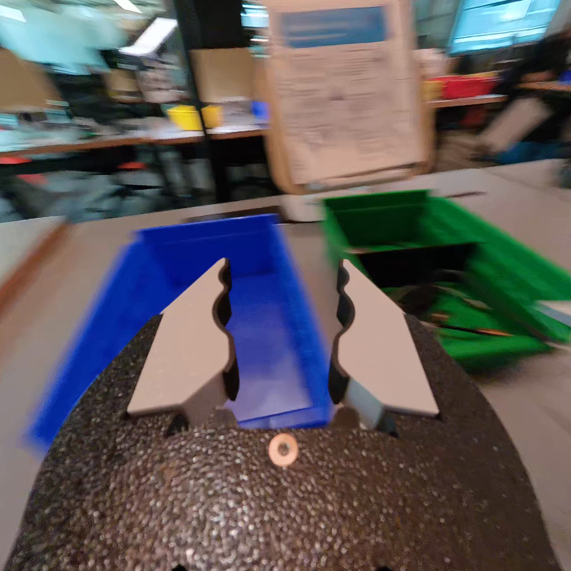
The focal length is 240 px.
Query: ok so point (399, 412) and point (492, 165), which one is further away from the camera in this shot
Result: Point (492, 165).
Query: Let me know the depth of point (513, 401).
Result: 0.25 metres.
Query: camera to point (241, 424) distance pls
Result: 0.20 metres.
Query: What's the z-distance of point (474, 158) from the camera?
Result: 3.11 metres.
